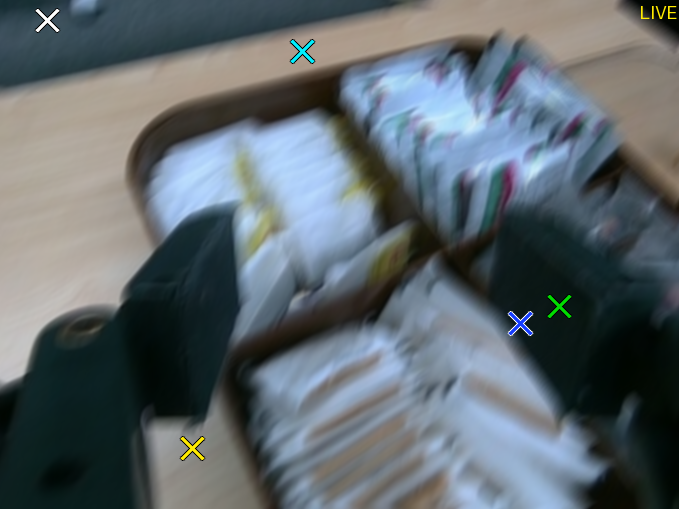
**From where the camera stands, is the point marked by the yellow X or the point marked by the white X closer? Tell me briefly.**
Closer: the point marked by the yellow X

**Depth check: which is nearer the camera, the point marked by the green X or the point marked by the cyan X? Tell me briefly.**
The point marked by the green X, I think.

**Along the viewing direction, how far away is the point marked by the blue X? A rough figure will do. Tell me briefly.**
About 10 cm from the camera.

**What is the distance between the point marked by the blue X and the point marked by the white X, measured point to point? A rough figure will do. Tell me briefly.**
About 179 cm, straight-line.

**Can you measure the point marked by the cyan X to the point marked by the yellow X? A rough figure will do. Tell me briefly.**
Somewhere around 31 cm.

